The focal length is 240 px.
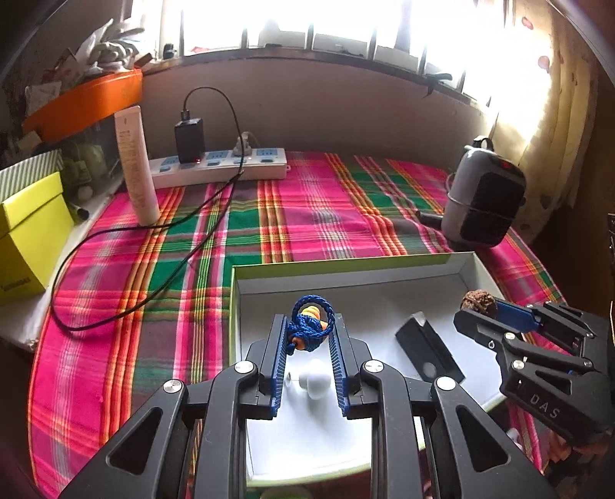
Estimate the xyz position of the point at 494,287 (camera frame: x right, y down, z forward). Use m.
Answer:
(0.186, 0.027, 0.181)

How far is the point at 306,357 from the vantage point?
0.525 ft

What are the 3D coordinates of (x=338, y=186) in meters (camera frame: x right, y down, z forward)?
(0.047, -0.113, 0.345)

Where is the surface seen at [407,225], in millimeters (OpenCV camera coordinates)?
(128, -46, 284)

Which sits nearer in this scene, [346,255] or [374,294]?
[374,294]

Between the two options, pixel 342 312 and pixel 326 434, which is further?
pixel 342 312

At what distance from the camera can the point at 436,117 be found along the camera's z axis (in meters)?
0.460

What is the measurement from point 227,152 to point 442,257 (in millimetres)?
348

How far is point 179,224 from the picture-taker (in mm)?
250

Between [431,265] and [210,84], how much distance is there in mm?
513

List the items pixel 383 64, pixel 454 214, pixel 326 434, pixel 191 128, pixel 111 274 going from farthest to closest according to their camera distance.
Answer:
pixel 383 64 > pixel 191 128 > pixel 454 214 > pixel 111 274 > pixel 326 434

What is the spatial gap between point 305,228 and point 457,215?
0.616 ft

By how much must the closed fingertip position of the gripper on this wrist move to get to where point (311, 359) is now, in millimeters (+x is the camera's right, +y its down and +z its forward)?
(3, 36, 29)

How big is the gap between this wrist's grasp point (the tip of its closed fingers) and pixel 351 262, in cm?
7.4

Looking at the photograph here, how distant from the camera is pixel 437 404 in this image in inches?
2.21

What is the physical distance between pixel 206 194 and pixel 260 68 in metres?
0.310

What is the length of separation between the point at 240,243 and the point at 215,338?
0.343 ft

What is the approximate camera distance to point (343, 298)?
0.652 feet

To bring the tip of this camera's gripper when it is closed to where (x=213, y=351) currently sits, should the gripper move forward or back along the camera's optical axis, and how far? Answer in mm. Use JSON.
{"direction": "forward", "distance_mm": 25}

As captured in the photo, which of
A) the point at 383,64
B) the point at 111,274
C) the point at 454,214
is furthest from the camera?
the point at 383,64

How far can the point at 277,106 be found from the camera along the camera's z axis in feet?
1.385

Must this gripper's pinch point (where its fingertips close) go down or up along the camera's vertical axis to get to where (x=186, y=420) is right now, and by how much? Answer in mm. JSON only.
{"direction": "down", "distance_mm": 19}

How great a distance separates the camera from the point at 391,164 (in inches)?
17.67

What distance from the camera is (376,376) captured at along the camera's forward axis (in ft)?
0.236

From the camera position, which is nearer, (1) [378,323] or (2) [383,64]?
(1) [378,323]

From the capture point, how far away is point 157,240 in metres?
0.229

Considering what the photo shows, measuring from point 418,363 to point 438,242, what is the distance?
0.590ft
